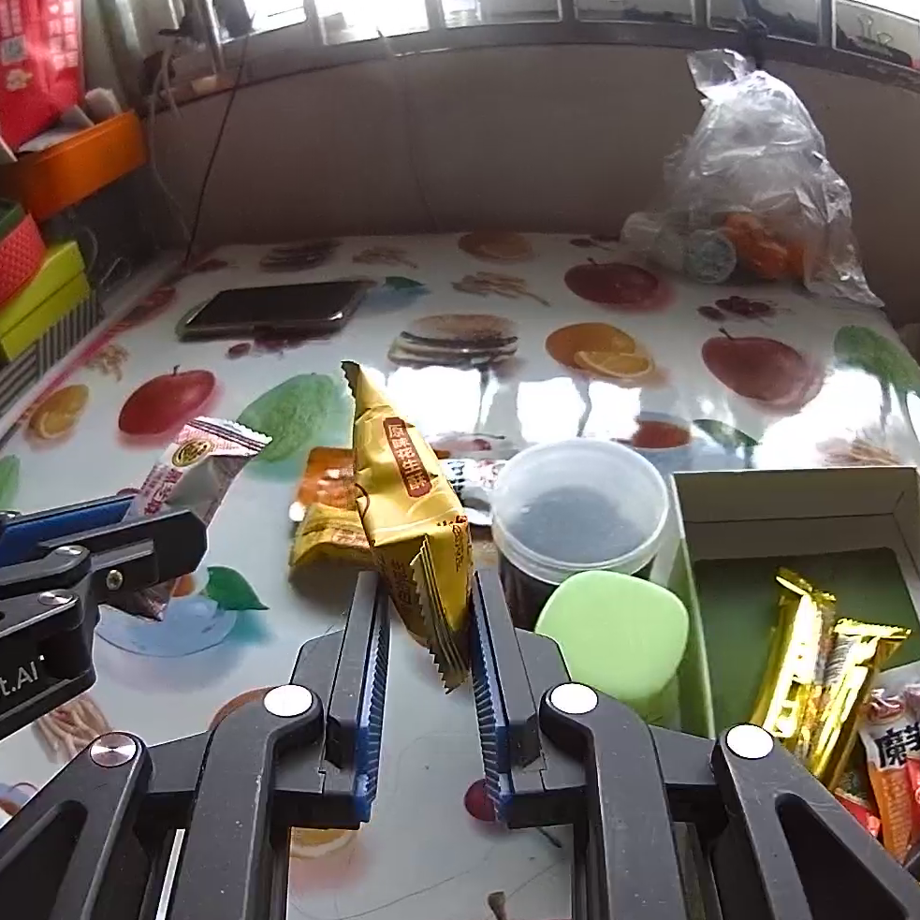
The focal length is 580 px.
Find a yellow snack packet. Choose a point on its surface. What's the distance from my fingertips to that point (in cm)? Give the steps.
Where the fingertips would meet: pixel (425, 597), depth ≈ 12.9 cm
Yellow snack packet: pixel (410, 509), depth ≈ 11.1 cm
Forward = object depth - fingertip depth = 11.1 - 12.9 = -1.8 cm
Right of the fingertips ≈ -0.3 cm
Down from the fingertips ≈ -2.3 cm
Straight-line distance = √(forward² + right² + down²) = √((-1.8)² + (-0.3)² + (-2.3)²) = 2.9 cm
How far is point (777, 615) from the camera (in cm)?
21.3
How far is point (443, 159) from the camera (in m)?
0.576
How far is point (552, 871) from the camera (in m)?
0.158
